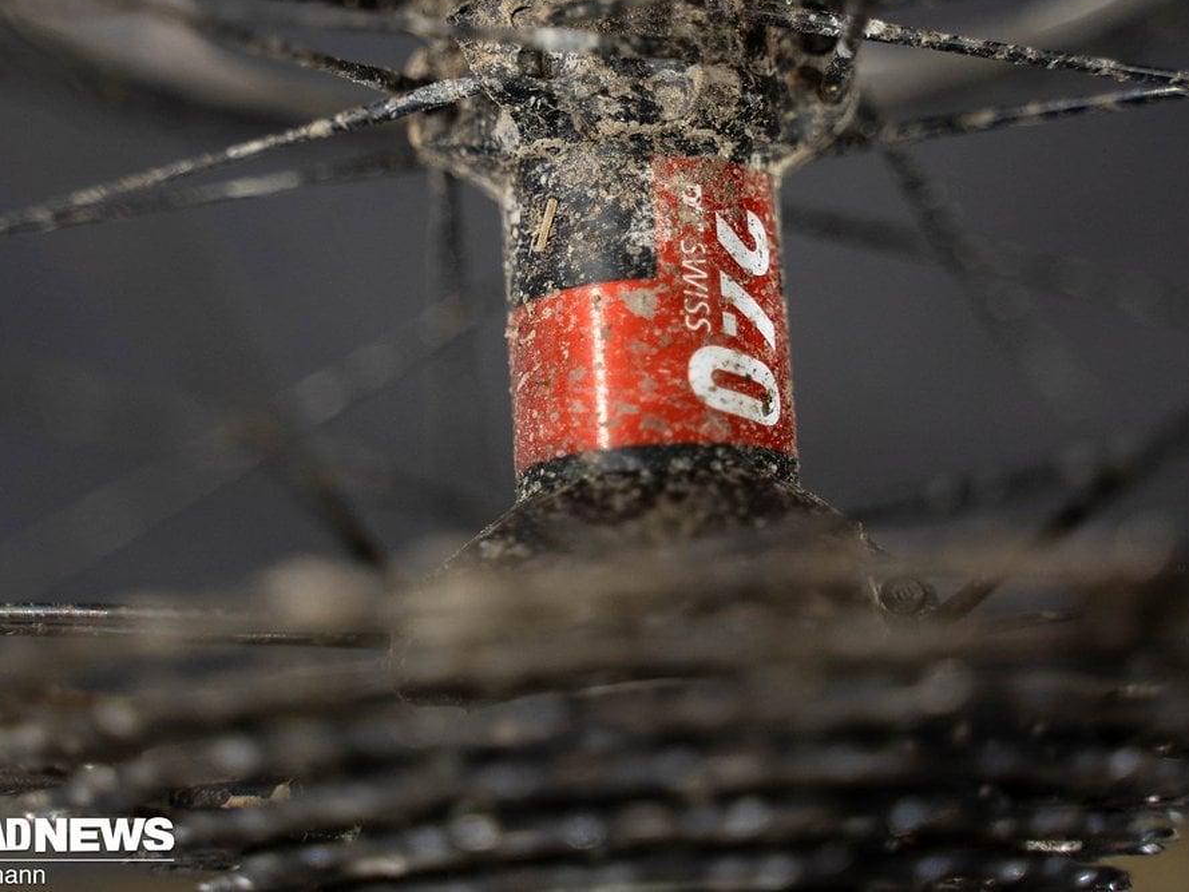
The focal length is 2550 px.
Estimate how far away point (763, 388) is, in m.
0.27
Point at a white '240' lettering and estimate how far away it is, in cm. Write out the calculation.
Location: (729, 361)
Edges: (738, 415), (746, 209)
Apparent size = sqrt((746 - 738)^2 + (415 - 209)^2) = 206 px
Real size ≈ 2.2 cm
Depth = focal length * real size / apparent size = 2550 * 2.2 / 206 = 27.2 cm
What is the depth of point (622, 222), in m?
0.27
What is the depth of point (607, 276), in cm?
27.0
